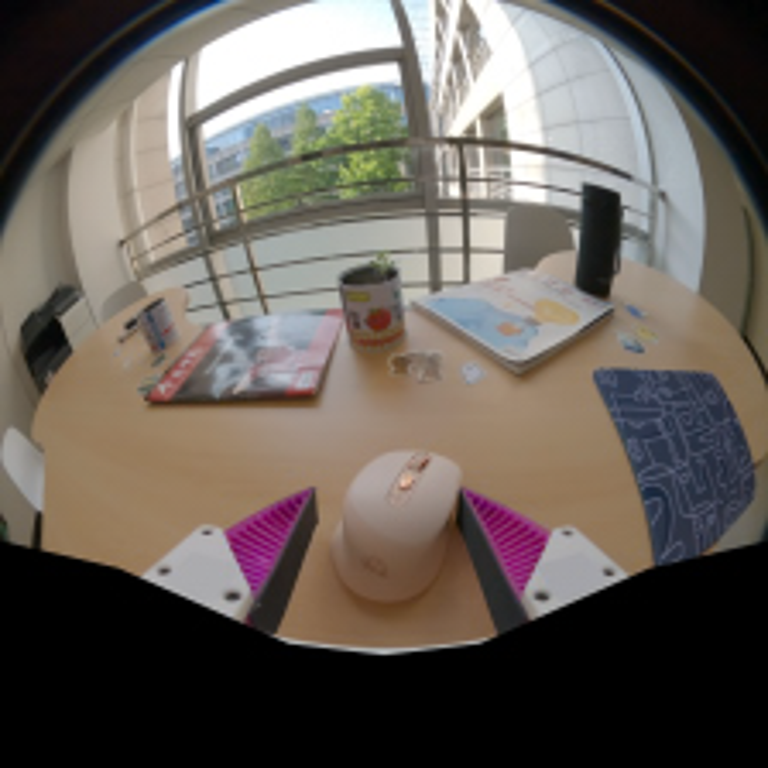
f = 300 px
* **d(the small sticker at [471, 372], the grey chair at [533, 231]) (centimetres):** 108
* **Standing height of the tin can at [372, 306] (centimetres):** 8
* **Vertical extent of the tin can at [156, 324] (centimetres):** 8
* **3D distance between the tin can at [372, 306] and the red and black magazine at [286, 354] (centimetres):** 13
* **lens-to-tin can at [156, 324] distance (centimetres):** 43
